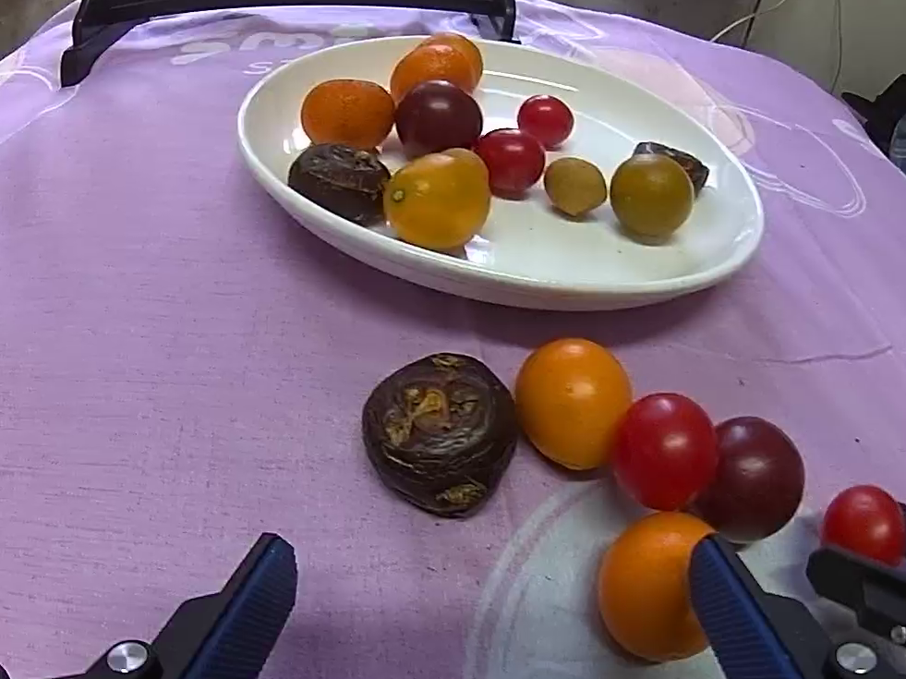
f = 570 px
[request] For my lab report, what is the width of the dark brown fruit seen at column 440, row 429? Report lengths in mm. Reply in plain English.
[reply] A gripper closing on the dark brown fruit seen at column 440, row 429 needs an opening of about 42 mm.
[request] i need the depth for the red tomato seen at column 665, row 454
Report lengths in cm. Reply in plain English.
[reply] Relative to the camera, the red tomato seen at column 665, row 454 sits at a depth of 13.9 cm.
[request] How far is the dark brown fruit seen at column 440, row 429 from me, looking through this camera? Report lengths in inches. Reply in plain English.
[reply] The dark brown fruit seen at column 440, row 429 has a depth from the camera of 5.9 in.
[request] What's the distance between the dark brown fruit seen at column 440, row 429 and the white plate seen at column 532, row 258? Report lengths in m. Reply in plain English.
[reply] The dark brown fruit seen at column 440, row 429 and the white plate seen at column 532, row 258 sit about 0.103 m from each other.
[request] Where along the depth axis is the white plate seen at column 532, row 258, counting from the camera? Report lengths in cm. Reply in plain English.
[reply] In camera coordinates, the white plate seen at column 532, row 258 has a depth of 22.5 cm.
